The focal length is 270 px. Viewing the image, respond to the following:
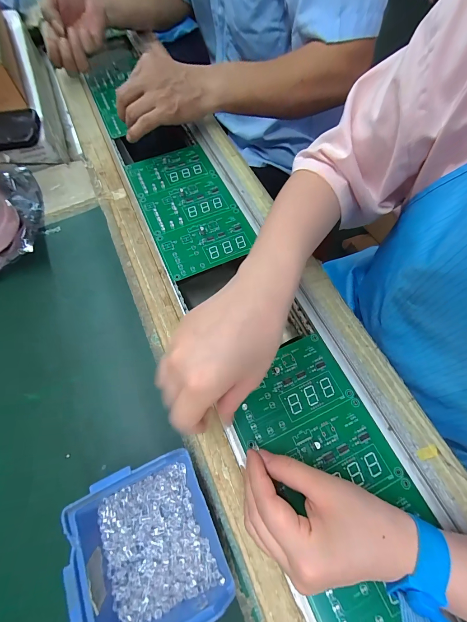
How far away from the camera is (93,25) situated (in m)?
0.467

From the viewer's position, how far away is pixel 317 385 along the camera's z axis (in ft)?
0.940

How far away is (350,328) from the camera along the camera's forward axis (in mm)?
302

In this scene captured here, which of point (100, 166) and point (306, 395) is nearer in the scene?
point (306, 395)

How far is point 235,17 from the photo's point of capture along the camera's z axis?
1.491ft

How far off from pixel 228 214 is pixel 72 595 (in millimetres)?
394

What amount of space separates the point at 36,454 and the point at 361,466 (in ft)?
0.996

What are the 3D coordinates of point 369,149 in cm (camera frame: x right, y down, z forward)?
(12.4, -14.8, 25.2)

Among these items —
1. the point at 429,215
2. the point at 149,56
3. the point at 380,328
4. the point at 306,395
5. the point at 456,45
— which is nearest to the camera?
the point at 456,45

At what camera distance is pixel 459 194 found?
203 millimetres

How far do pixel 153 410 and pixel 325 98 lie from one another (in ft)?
1.694

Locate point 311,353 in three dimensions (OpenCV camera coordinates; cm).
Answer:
(8.6, 4.7, 30.2)

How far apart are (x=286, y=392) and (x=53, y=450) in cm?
23.0

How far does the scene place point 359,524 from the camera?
183mm

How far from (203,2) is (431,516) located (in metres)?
0.837

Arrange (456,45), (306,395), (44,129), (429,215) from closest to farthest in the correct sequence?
1. (456,45)
2. (429,215)
3. (306,395)
4. (44,129)

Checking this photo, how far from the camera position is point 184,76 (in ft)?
1.240

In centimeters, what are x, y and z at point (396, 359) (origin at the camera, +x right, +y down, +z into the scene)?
(18.4, 5.5, 31.0)

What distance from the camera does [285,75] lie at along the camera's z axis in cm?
39.0

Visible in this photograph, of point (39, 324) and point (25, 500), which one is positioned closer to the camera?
point (25, 500)

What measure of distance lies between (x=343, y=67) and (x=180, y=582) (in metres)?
0.622

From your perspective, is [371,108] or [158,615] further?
[371,108]

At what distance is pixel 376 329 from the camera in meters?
0.330
